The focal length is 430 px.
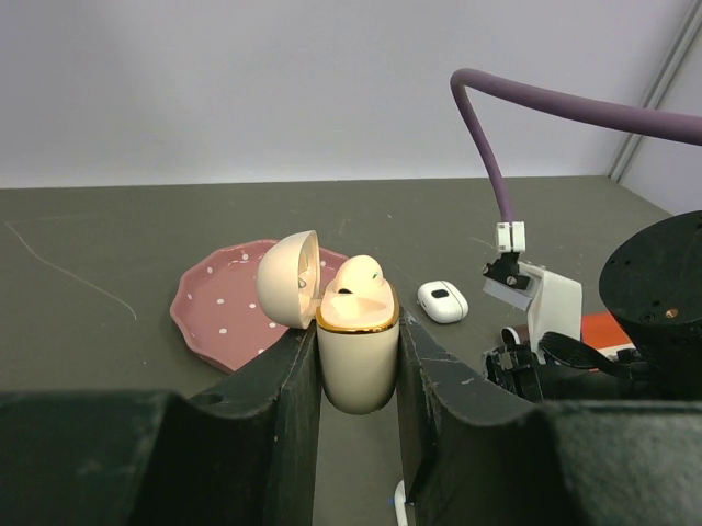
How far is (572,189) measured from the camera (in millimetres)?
818

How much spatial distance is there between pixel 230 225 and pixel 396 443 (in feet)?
1.146

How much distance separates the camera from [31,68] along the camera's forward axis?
512mm

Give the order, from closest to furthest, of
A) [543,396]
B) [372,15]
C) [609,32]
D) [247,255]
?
[543,396] < [247,255] < [372,15] < [609,32]

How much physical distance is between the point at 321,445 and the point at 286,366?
255 mm

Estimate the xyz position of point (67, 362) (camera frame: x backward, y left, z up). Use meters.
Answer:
(-0.349, 0.238, -0.081)

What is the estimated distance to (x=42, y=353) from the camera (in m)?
0.353

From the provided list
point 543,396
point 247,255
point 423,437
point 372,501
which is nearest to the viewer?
point 423,437

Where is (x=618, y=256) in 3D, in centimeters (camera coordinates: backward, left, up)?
(-17.6, -10.8, 0.3)

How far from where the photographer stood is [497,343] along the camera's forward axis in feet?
1.427

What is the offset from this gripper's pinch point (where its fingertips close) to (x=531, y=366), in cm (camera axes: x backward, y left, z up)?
(-7.7, -9.2, -3.5)

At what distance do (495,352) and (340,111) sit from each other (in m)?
0.520

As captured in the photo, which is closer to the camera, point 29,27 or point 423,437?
point 423,437

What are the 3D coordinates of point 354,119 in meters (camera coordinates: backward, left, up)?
(-0.684, 0.003, 0.230)

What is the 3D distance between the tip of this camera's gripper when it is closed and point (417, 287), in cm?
35.1

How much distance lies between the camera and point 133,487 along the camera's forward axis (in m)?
0.031

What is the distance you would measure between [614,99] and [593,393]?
0.818 m

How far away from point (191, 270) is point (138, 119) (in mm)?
289

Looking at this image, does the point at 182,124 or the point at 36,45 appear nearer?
the point at 36,45

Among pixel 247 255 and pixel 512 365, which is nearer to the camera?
pixel 512 365

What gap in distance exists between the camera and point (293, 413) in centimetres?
7.5

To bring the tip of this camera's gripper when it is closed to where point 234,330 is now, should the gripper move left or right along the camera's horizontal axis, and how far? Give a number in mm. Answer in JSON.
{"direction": "left", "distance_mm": 112}

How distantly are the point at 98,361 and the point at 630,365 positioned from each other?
1.254 feet

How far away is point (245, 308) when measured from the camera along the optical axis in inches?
16.35

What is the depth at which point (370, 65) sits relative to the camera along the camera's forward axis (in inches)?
25.19

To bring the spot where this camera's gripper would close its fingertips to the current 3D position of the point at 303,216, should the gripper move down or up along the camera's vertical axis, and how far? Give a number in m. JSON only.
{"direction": "up", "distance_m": 0.084}

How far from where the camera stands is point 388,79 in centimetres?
66.3
